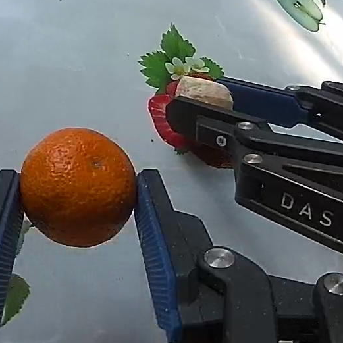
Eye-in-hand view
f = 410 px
Operator: How far from the camera would you say the chunk at pixel 202,95 is? Report lengths in centimetres. Leave out the unit.
Robot: 20.8
Operator: How far does the camera sit from the spot at 31,126? Report lengths in centimetres. Leave out the unit.
Robot: 18.4
Operator: Determine the distance from the chunk at pixel 202,95 to the spot at 64,95. Report lengths in centimetres. Leave out the unit.
Robot: 7.1
Operator: The spot at 111,296 — depth? Report lengths in centimetres. Leave out the unit.
Robot: 17.1
Operator: Distance between the spot at 106,184 and the spot at 111,296 please
Report lengths in centimetres. Leave out the unit.
Robot: 7.8
